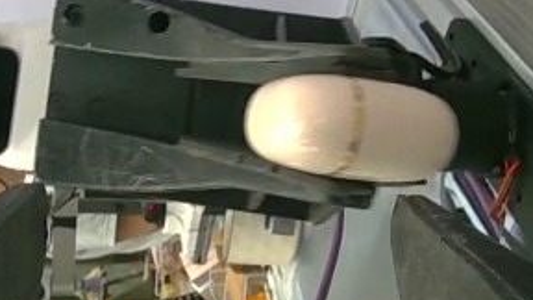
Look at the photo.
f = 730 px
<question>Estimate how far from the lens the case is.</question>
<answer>Approximately 15.5 cm.</answer>
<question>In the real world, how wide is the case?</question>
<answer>About 2.2 cm.</answer>
